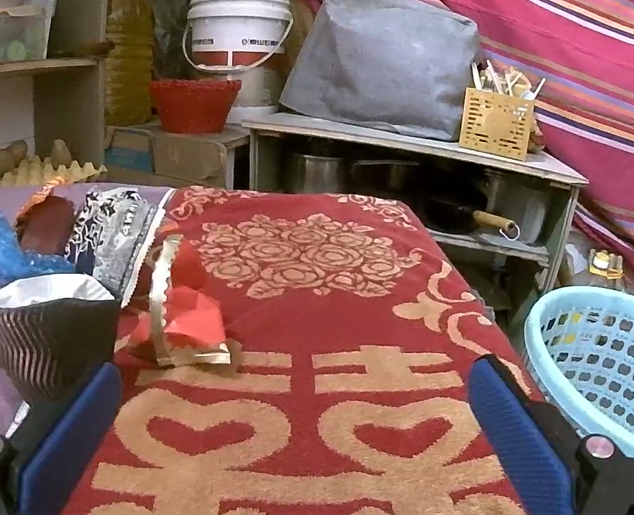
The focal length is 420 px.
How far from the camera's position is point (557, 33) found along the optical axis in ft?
3.019

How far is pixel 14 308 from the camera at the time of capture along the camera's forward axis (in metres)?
0.171

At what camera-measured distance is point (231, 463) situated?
19.5cm

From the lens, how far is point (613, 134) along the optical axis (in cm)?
97.0

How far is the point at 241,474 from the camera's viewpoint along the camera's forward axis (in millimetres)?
190

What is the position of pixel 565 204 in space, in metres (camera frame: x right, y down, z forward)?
(0.535, -0.106, 0.787)

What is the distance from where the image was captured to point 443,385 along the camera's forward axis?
0.868 ft

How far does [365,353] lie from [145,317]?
0.164 metres

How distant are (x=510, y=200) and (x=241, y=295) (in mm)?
795

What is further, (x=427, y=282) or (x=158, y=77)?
(x=158, y=77)

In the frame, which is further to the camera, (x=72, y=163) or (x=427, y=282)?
(x=72, y=163)

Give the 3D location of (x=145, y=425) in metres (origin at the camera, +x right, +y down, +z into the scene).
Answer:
(-0.095, 0.096, 0.209)

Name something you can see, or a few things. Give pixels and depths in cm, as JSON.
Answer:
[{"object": "red cloth", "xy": [292, 470], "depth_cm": 19.7}, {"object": "white bucket", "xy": [237, 33], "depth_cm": 98.1}, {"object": "low cabinet", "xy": [428, 183], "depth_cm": 104.6}, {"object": "red-and-gold paper", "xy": [182, 326], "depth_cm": 24.7}]

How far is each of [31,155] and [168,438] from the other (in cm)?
106.0

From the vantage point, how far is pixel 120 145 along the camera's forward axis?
0.887m

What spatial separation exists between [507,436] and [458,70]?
0.903m

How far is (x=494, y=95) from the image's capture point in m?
0.774

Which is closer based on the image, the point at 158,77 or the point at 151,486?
the point at 151,486
